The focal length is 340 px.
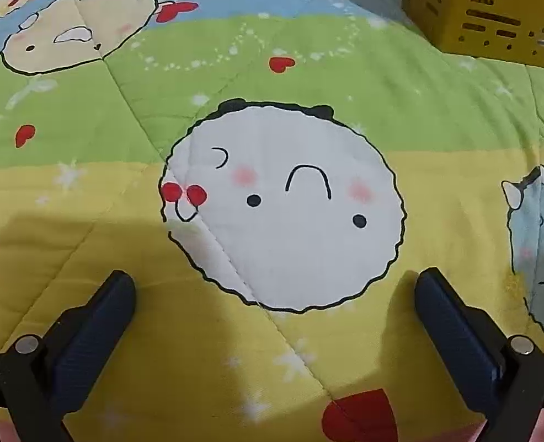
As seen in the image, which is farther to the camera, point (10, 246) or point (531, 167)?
point (531, 167)

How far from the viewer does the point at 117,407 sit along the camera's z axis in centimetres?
8.8

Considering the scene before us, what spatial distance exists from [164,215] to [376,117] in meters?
0.103

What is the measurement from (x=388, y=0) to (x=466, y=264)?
0.688ft

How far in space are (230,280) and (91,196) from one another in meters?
0.067

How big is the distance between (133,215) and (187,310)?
4.3 cm

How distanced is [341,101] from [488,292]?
0.108 metres

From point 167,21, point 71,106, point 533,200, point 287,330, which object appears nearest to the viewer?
point 287,330

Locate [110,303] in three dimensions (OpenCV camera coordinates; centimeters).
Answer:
(-4.8, 2.6, 9.1)

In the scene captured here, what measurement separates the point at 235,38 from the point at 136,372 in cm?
17.9

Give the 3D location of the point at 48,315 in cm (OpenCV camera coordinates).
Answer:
(-7.9, 3.6, 10.0)

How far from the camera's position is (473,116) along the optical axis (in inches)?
5.92

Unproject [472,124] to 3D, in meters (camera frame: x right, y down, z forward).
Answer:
(0.103, -0.047, 0.148)

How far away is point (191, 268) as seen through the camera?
0.113 m

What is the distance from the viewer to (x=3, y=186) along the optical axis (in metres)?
0.124

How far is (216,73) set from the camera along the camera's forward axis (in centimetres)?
16.3

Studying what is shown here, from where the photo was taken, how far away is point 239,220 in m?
0.122

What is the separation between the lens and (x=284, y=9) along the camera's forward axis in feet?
0.647

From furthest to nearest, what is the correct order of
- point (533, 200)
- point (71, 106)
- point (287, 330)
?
point (71, 106) > point (533, 200) > point (287, 330)

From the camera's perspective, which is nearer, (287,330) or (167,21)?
(287,330)

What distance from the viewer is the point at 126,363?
0.096m

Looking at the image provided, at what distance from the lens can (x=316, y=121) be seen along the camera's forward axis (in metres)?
0.147

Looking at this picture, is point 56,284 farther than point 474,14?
No
